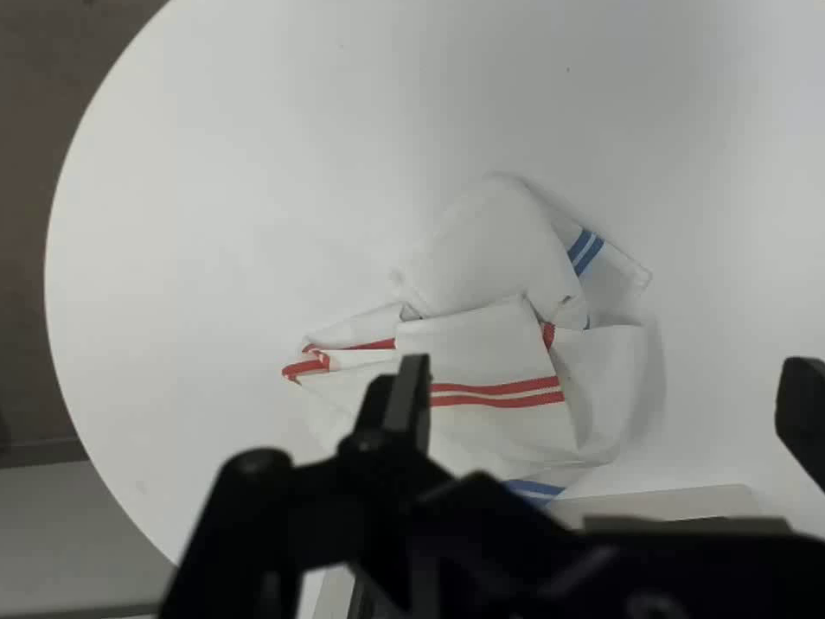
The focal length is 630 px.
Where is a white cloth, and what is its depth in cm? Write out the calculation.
Pixel: (491, 257)
Endpoints: (488, 303), (498, 175)
Size in pixels = √((498 − 488)² + (303 − 175)²) = 128 px
Physical size ≈ 11.4 cm
Depth = focal length × physical size / size in pixels = 630 × 11.4 / 128 = 56.1 cm
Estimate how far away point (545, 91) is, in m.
0.547
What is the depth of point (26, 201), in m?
1.338
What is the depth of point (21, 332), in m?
1.469
